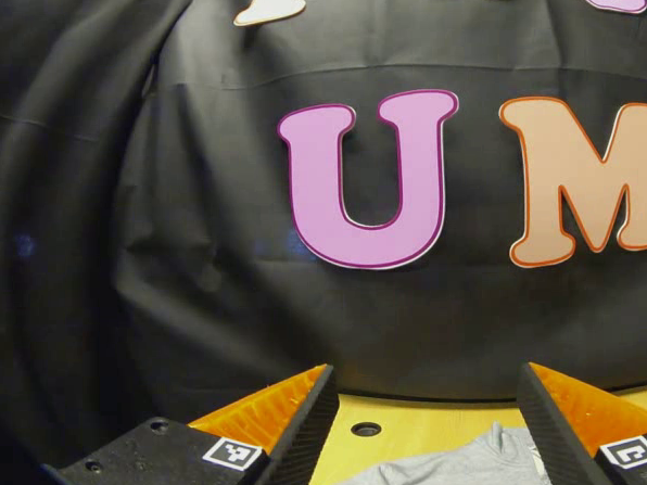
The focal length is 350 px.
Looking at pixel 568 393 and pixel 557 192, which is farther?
pixel 557 192

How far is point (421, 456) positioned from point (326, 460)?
0.479 feet

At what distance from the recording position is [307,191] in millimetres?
604

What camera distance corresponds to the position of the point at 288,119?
1.991 ft

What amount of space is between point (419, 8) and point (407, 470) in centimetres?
91.9

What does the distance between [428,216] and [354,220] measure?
0.415 ft

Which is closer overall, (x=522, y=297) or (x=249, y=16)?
(x=522, y=297)

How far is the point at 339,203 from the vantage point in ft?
1.928

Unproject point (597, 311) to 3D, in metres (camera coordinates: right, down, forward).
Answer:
(0.444, 0.148, 0.438)

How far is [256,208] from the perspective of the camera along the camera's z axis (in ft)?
2.110

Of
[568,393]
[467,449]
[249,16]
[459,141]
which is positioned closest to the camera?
[568,393]

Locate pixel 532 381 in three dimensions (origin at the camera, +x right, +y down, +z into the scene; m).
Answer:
(0.076, 0.065, 0.107)

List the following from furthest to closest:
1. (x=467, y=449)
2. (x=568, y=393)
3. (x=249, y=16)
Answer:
(x=249, y=16), (x=467, y=449), (x=568, y=393)

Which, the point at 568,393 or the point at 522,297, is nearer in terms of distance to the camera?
the point at 568,393

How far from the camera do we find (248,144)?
64.3cm

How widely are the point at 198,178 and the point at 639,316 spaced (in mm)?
890

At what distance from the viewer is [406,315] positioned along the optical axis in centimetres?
56.8

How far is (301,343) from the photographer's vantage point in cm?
66.1

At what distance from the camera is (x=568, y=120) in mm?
431

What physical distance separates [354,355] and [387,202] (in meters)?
0.325

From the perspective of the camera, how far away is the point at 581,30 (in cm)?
40.6

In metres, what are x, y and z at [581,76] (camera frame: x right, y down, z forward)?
(0.434, -0.340, 0.420)

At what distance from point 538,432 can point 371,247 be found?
0.488m
